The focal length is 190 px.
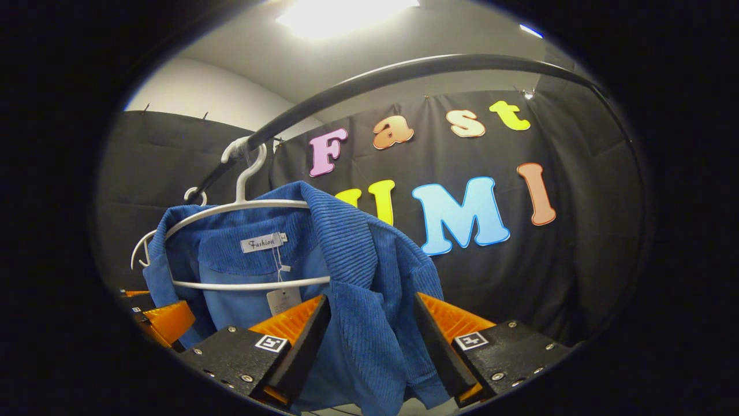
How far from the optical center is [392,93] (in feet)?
6.58

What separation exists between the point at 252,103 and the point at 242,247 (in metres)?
2.18

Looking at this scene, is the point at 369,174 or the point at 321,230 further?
the point at 369,174

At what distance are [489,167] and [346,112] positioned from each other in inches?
95.60

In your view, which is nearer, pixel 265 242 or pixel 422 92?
pixel 265 242

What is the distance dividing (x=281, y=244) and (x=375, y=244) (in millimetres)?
102

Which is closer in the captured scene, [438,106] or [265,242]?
[265,242]

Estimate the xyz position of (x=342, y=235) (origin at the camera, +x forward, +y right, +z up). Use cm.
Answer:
(15.8, -2.5, -2.3)

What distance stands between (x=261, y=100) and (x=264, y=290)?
2.33 metres

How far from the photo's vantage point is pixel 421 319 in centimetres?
11.2

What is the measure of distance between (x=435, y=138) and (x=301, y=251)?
0.84 meters

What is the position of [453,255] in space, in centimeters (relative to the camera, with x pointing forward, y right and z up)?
(63.9, 31.6, -18.8)

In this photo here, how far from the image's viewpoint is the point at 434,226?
2.274 feet

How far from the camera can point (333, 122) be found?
1050mm

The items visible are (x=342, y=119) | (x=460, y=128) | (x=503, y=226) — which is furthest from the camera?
(x=342, y=119)

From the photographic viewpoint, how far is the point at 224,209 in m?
0.15

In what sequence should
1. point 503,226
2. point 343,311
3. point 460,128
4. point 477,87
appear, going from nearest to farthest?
1. point 343,311
2. point 503,226
3. point 460,128
4. point 477,87

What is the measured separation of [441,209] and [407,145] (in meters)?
0.39

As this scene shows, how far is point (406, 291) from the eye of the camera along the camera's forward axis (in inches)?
7.59

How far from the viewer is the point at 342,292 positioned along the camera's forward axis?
138 millimetres

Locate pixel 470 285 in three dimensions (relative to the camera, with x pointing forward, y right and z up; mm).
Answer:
(585, 385, -317)

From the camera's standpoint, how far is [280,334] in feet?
0.24

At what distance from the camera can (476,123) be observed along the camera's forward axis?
0.74 metres
